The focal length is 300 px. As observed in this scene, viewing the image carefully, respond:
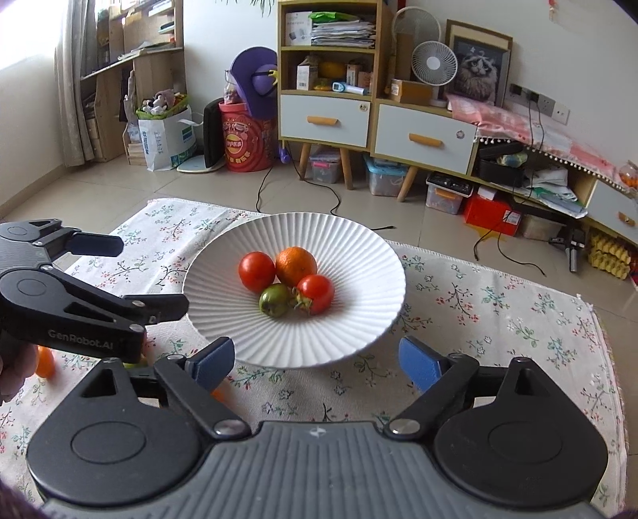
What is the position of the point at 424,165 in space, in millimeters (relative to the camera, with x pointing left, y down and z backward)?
(-405, -395, -1010)

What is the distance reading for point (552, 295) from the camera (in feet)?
1.031

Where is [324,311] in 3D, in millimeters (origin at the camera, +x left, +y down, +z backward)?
(-7, 39, -281)

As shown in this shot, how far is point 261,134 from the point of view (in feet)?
4.165

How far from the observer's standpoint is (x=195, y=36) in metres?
1.162

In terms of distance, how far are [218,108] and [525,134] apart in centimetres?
129.9

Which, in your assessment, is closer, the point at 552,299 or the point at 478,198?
the point at 552,299

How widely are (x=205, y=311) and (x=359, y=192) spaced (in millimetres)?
1070

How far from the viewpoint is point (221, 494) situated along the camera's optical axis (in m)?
0.037

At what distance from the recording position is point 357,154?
3.793ft

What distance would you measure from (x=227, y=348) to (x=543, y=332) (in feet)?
1.127

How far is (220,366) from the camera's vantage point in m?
0.111

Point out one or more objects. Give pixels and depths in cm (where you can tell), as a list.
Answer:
- orange fruit (46,361)
- white ribbed plate (359,248): 32.0 cm
- green fruit (275,300): 26.9 cm
- large tomato (257,272): 27.9 cm
- smaller tomato (315,294): 26.7 cm

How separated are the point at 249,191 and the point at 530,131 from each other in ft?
3.773

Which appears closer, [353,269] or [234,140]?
[353,269]

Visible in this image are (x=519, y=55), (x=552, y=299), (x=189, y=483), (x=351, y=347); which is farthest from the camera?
(x=519, y=55)

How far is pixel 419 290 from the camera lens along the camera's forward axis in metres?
0.325

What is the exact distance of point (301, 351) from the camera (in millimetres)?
221
